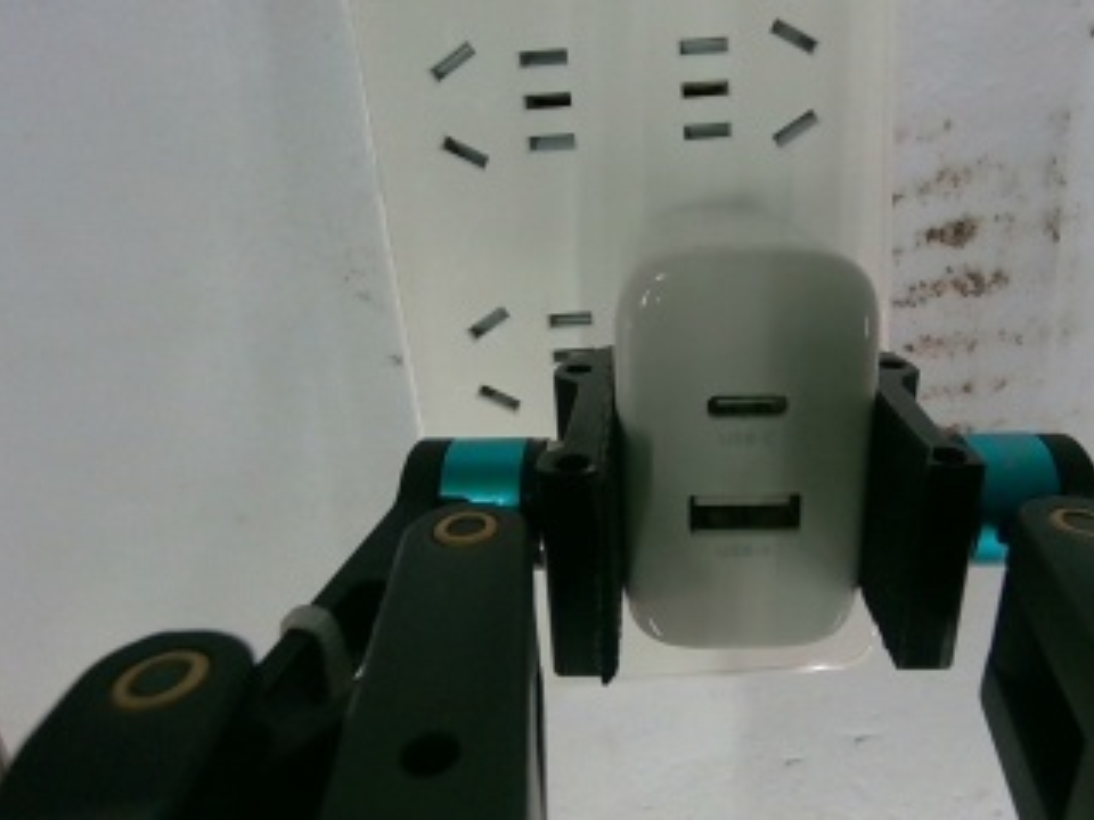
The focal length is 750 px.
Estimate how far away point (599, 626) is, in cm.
8.5
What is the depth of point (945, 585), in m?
0.085
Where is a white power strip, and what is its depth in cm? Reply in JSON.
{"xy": [617, 155], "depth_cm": 12.1}
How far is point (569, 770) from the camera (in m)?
0.195
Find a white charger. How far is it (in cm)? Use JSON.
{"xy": [746, 456], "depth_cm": 9.2}
